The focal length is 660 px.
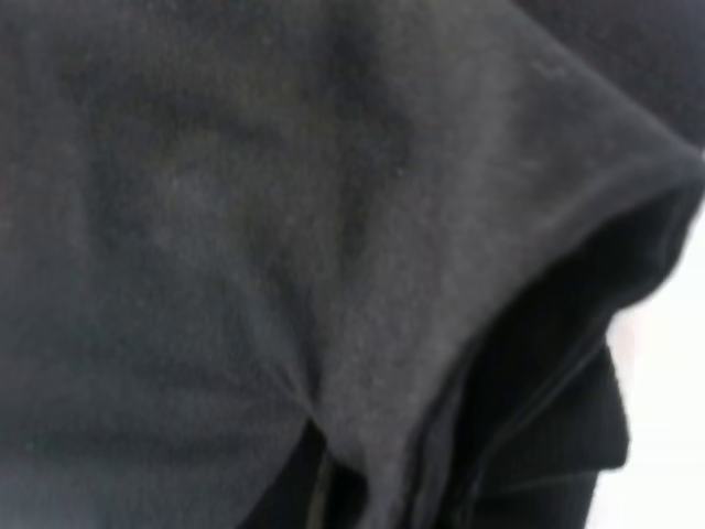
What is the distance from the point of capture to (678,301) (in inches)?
4.87

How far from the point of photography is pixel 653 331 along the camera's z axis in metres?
0.126

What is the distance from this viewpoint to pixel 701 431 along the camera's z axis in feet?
0.430

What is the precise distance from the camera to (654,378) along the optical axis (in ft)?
0.424

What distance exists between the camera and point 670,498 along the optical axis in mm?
137

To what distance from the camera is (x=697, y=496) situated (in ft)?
0.445

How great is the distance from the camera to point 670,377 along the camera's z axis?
0.423ft

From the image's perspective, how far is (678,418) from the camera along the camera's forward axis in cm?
13.1
